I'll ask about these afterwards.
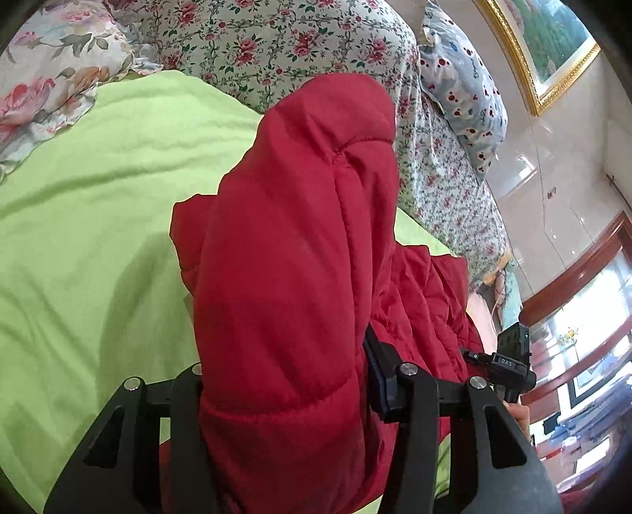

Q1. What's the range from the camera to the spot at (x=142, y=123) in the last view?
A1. Approx. 23.2 centimetres.

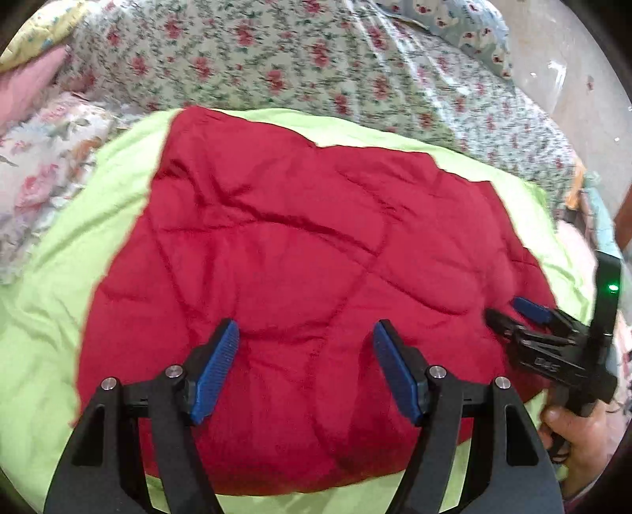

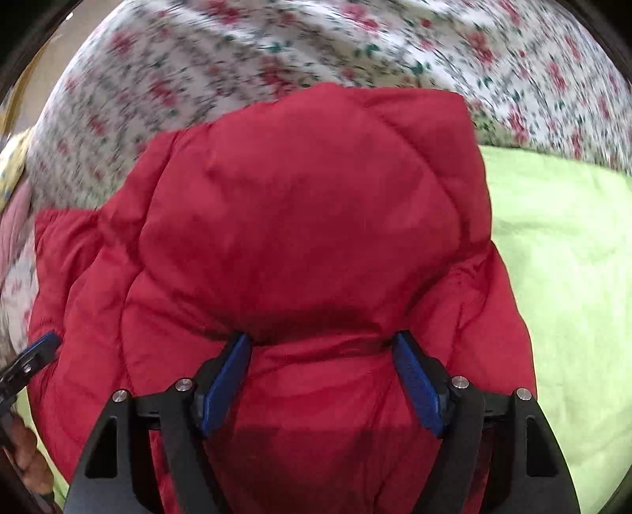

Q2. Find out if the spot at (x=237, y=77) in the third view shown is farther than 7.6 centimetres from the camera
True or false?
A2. True.

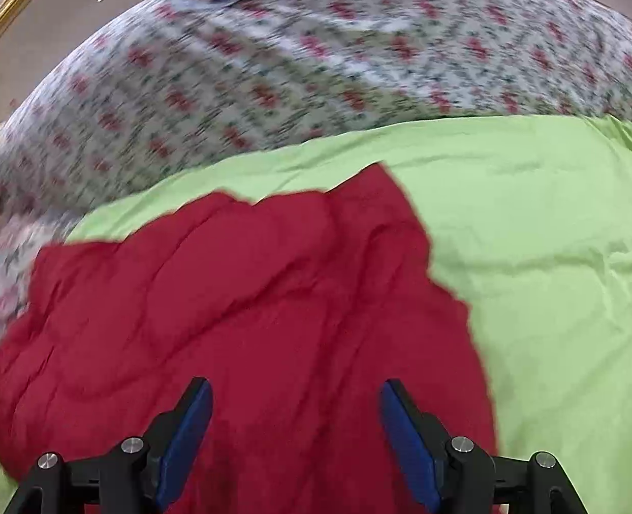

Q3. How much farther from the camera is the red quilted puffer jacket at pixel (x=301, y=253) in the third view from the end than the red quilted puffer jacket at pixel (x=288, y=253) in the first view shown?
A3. 7.1 centimetres.

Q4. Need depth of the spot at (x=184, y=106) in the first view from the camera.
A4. Approx. 28.5 centimetres.

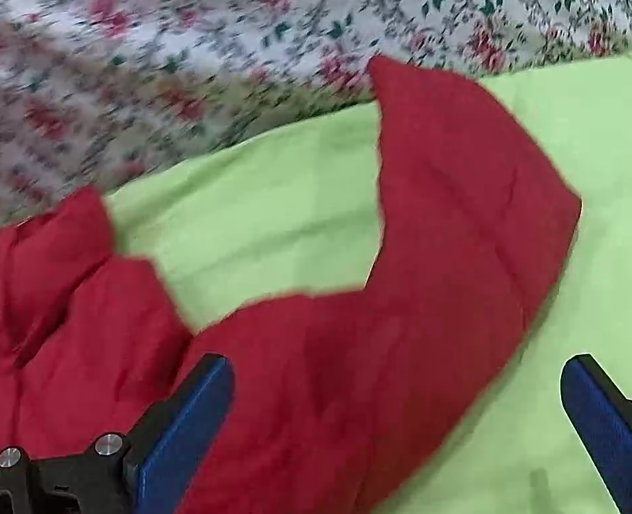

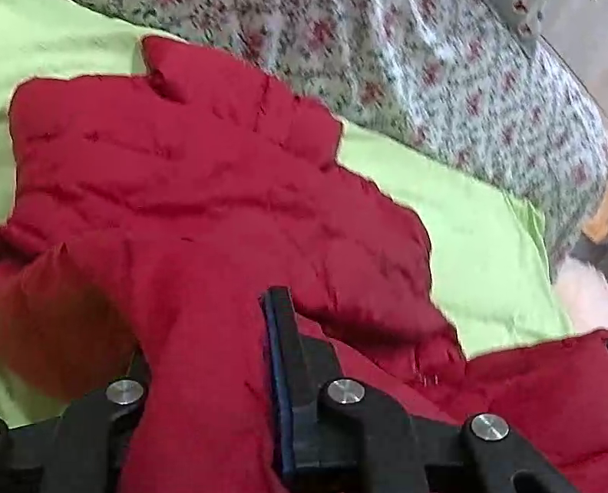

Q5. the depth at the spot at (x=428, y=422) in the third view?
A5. Approx. 6.4 centimetres.

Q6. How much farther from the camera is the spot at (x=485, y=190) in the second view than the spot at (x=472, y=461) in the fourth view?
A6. 22.0 centimetres.

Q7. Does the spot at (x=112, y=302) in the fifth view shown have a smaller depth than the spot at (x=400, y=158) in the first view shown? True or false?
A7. True.

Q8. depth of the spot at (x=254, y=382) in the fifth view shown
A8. Approx. 20.3 centimetres.

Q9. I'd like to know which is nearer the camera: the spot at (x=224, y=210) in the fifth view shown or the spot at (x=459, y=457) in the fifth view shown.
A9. The spot at (x=459, y=457) in the fifth view shown.

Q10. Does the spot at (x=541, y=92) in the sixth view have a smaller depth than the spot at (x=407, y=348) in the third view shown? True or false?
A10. False.

